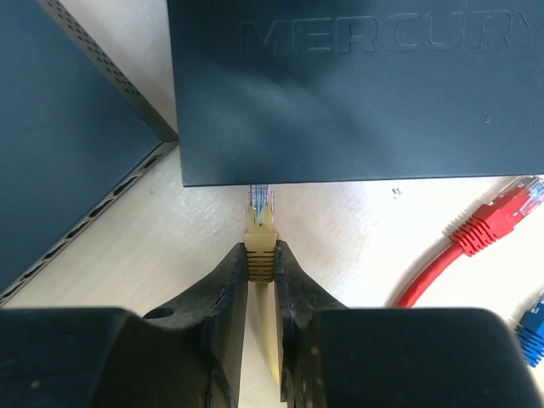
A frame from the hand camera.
The scene depth at the red plug seen at (493, 223) is 5.5 inches.
The scene depth at the blue plug seen at (531, 336) is 6.1 inches.
The scene depth at the point at (184, 127) is 4.6 inches.
The scene depth at the black switch seen at (357, 94) is 4.6 inches.
